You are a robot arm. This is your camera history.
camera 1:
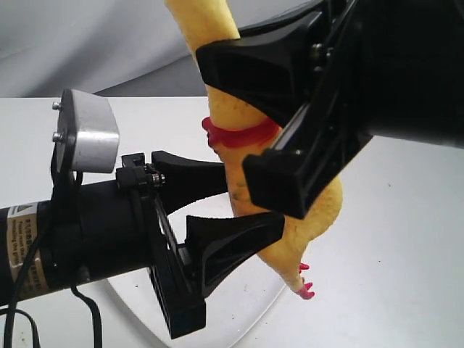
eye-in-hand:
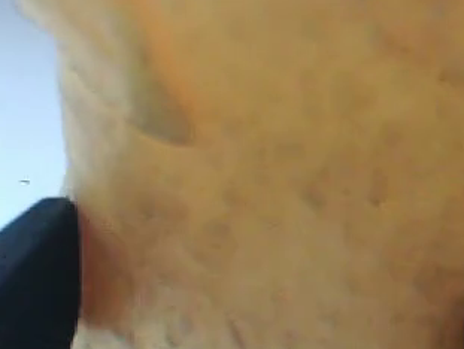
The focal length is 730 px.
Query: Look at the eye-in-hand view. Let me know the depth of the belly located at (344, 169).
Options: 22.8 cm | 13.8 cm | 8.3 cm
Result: 8.3 cm
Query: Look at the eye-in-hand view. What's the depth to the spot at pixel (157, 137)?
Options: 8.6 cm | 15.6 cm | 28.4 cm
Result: 8.6 cm
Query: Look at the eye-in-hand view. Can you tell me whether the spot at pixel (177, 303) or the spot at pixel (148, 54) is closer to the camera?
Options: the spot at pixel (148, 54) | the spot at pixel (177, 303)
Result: the spot at pixel (148, 54)
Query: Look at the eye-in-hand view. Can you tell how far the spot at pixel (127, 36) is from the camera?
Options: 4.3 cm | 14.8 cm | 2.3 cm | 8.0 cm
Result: 8.0 cm
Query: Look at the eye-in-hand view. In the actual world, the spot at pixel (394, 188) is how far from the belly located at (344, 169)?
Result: 0.6 cm.
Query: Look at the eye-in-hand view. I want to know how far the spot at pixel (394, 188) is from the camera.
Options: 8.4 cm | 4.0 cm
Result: 8.4 cm
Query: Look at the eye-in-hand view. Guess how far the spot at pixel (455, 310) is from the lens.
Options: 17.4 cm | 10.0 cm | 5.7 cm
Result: 10.0 cm
